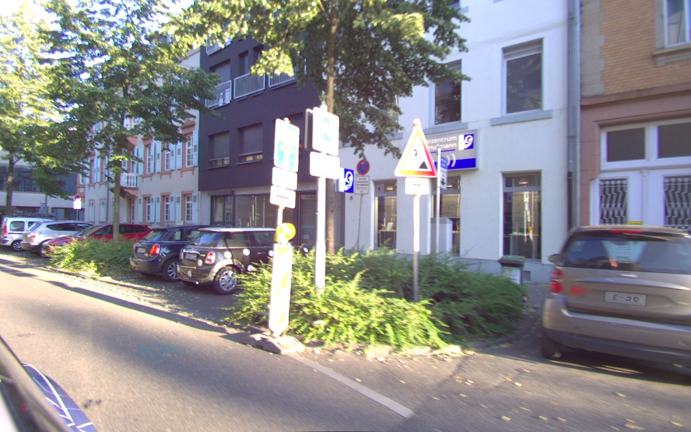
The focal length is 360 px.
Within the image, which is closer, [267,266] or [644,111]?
[267,266]

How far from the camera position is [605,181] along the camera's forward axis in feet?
28.6

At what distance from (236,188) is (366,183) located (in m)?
9.69

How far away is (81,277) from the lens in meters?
9.91

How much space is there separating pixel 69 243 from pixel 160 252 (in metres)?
8.16

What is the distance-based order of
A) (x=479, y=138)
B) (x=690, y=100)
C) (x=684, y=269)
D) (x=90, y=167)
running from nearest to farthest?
1. (x=684, y=269)
2. (x=690, y=100)
3. (x=479, y=138)
4. (x=90, y=167)

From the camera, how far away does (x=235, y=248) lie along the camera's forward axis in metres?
7.94

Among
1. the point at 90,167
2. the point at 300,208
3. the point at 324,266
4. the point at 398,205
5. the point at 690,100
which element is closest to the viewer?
the point at 324,266

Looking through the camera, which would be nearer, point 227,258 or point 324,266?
point 324,266

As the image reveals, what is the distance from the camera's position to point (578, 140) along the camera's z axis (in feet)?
28.5

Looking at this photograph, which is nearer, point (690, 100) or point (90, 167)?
point (690, 100)

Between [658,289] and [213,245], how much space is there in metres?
7.20

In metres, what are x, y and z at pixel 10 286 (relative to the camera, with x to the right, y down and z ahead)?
(-7.97, 1.67, 8.70)

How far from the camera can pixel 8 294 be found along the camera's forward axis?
7.63m

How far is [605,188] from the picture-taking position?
8.75 m

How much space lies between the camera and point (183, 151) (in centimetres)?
2066

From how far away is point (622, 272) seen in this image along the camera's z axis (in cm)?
366

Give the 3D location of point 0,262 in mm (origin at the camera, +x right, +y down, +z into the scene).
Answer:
(-13409, 1846, 14173)

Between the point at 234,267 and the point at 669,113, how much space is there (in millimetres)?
10155

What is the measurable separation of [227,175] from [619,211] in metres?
15.1

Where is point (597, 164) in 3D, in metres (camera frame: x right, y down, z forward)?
(6.18, -1.17, 8.62)

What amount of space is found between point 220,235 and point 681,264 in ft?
24.2

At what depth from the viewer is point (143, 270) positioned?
8899 millimetres
